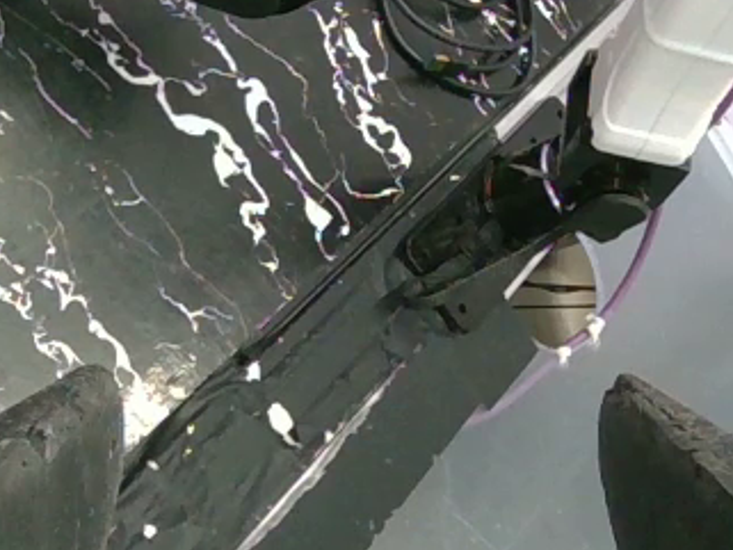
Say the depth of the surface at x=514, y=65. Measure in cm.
69.7 cm.
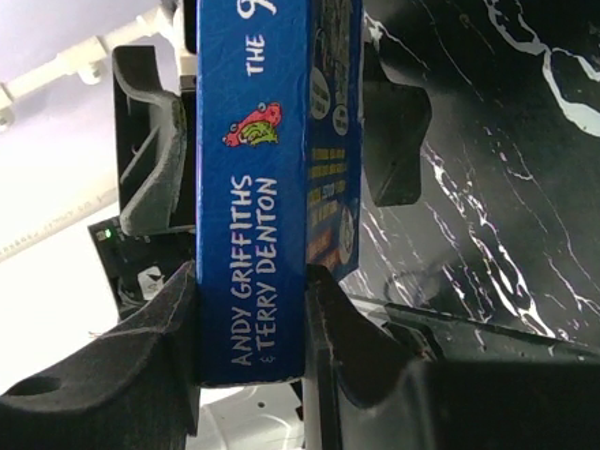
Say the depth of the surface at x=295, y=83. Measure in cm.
11.6 cm.
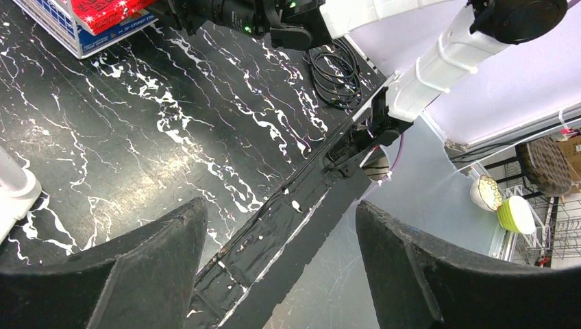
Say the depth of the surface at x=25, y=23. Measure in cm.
42.7 cm.
